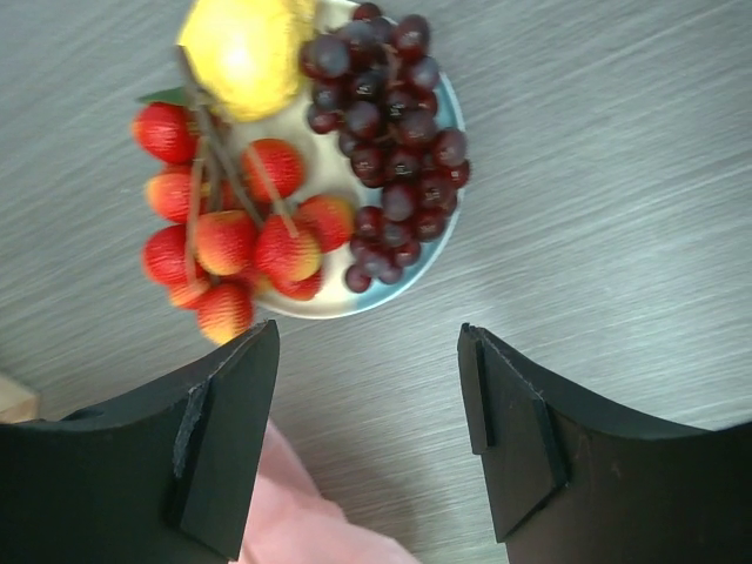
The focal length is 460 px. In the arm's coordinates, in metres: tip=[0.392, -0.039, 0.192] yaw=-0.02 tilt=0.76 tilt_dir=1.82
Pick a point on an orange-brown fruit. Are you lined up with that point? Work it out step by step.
Orange-brown fruit: pixel (324, 214)
Spot straight below the gripper: (436, 273)
Gap right in the picture: about -0.063 m
Gap up in the picture: about 0.039 m
Picture right, in the arm's axes = (cos(yaw), sin(yaw)) = (cos(-0.02), sin(-0.02)) = (1.000, -0.020)
Picture up, in the arm's axes = (-sin(yaw), cos(yaw)) = (0.020, 1.000)
Move = gap right * picture right + gap up * picture up = -0.063 * (1.000, -0.020) + 0.039 * (0.020, 1.000) = (-0.062, 0.040) m
Target = tip + move = (0.392, -0.039) + (-0.062, 0.040) = (0.330, 0.001) m
Length of the move = sqrt((-0.062)^2 + 0.040^2) = 0.074 m
Lined up (within 0.02 m)? 0.074 >= 0.02, so no
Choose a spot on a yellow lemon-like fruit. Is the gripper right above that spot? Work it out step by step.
Yellow lemon-like fruit: pixel (241, 44)
Spot straight below the gripper: (436, 273)
Gap right in the picture: about -0.093 m
Gap up in the picture: about 0.126 m
Picture right, in the arm's axes = (cos(yaw), sin(yaw)) = (cos(-0.02), sin(-0.02)) = (1.000, -0.020)
Picture up, in the arm's axes = (-sin(yaw), cos(yaw)) = (0.020, 1.000)
Move = gap right * picture right + gap up * picture up = -0.093 * (1.000, -0.020) + 0.126 * (0.020, 1.000) = (-0.090, 0.128) m
Target = tip + move = (0.392, -0.039) + (-0.090, 0.128) = (0.302, 0.089) m
Length of the move = sqrt((-0.090)^2 + 0.128^2) = 0.156 m
Lined up (within 0.02 m)? 0.156 >= 0.02, so no
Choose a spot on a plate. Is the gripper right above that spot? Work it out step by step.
Plate: pixel (330, 175)
Spot straight below the gripper: (436, 273)
Gap right in the picture: about -0.071 m
Gap up in the picture: about 0.065 m
Picture right, in the arm's axes = (cos(yaw), sin(yaw)) = (cos(-0.02), sin(-0.02)) = (1.000, -0.020)
Picture up, in the arm's axes = (-sin(yaw), cos(yaw)) = (0.020, 1.000)
Move = gap right * picture right + gap up * picture up = -0.071 * (1.000, -0.020) + 0.065 * (0.020, 1.000) = (-0.070, 0.066) m
Target = tip + move = (0.392, -0.039) + (-0.070, 0.066) = (0.322, 0.027) m
Length of the move = sqrt((-0.070)^2 + 0.066^2) = 0.096 m
Lined up (within 0.02 m)? 0.096 >= 0.02, so no
